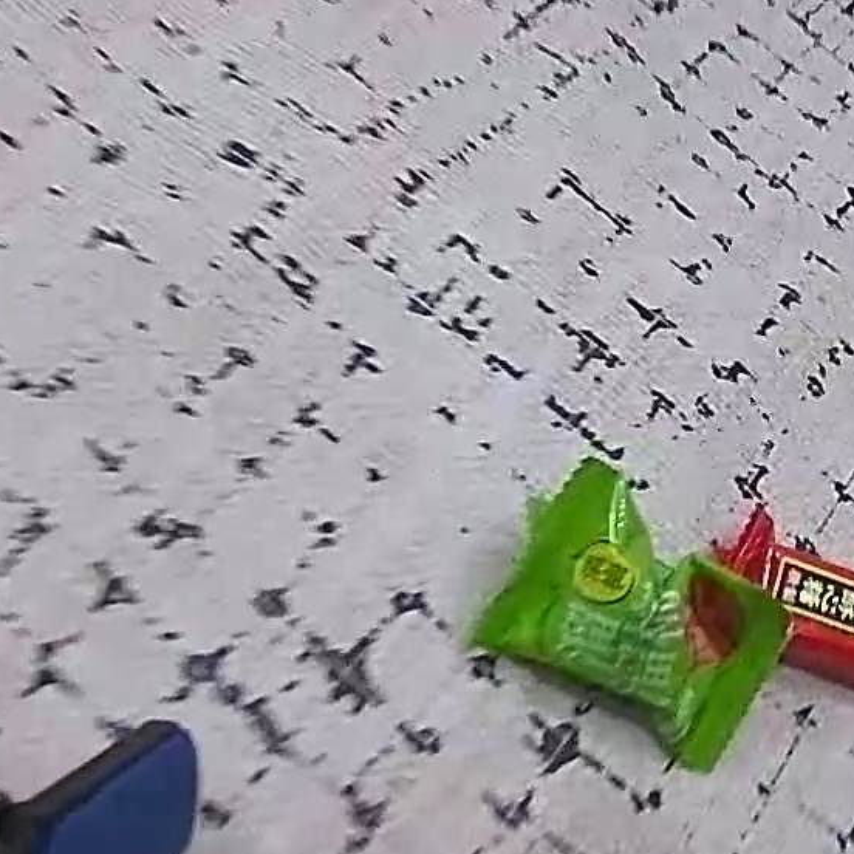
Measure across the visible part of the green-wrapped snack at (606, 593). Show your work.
Physical size ≈ 5.8 cm
Edges: (521, 542), (762, 685)
Size in pixels = √((762 - 521)² + (685 - 542)²) = 280 px
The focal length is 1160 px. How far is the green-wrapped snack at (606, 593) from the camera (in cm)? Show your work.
Distance from the camera = focal length × physical size / size in pixels = 1160 × 5.8 / 280 = 24.0 cm
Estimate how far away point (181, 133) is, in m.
0.27
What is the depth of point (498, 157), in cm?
29.4
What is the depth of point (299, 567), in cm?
22.8
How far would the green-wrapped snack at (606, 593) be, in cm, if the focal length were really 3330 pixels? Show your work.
Distance from the camera = focal length × physical size / size in pixels = 3330 × 5.8 / 280 = 69.0 cm
